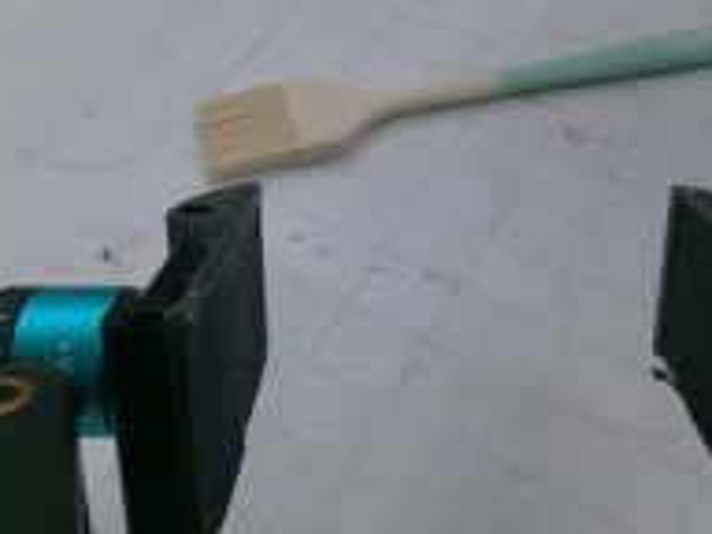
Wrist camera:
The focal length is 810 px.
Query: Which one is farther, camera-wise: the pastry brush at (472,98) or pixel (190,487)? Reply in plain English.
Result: In this photo, of the pastry brush at (472,98) and pixel (190,487), the more distant one is the pastry brush at (472,98).
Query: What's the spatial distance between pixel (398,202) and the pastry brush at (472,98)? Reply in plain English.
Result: A straight line from pixel (398,202) to the pastry brush at (472,98) would be 49 millimeters long.
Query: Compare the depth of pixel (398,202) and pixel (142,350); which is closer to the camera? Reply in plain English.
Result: For pixel (398,202) versus pixel (142,350), closer to the camera is pixel (142,350).
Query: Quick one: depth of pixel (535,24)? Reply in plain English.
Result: Pixel (535,24) appears at a camera distance of 284 millimeters.
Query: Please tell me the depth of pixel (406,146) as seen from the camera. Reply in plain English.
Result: The distance between the camera and pixel (406,146) comes out to 249 millimeters.
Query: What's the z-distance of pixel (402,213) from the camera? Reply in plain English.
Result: Measured from the camera, pixel (402,213) is 233 millimeters away.
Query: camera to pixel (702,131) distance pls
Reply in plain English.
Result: The distance from the camera to pixel (702,131) is 253 millimeters.
